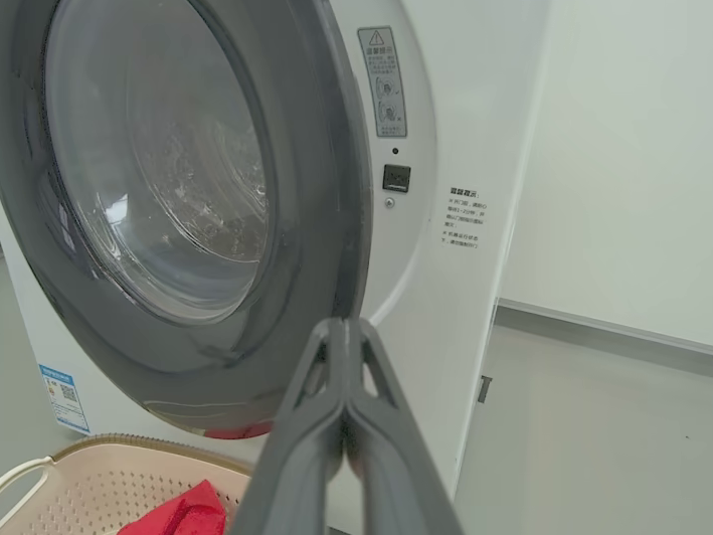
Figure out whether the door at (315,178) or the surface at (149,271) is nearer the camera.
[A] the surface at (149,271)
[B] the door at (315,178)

B

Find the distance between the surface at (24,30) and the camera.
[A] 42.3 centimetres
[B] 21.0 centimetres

A

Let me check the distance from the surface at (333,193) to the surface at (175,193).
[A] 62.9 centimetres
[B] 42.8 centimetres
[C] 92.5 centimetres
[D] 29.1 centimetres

D

